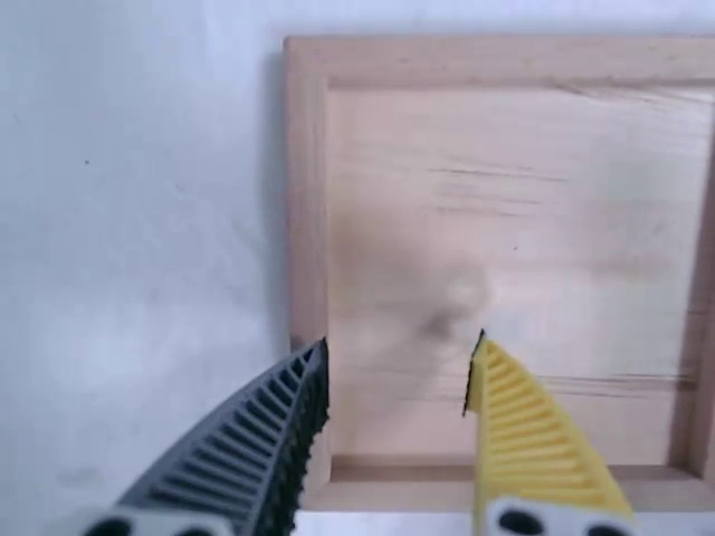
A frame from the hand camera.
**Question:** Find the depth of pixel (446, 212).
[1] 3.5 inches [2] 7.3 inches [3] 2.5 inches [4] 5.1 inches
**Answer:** 4

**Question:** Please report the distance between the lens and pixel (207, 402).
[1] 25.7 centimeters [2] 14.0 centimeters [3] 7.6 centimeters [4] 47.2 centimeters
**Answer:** 2

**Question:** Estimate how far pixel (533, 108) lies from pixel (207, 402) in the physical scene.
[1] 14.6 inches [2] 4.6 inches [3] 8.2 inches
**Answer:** 2

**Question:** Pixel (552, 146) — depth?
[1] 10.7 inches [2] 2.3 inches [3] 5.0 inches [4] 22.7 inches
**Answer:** 3

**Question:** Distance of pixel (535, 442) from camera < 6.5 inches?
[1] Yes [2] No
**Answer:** 1

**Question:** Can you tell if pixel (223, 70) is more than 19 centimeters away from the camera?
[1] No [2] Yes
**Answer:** 1

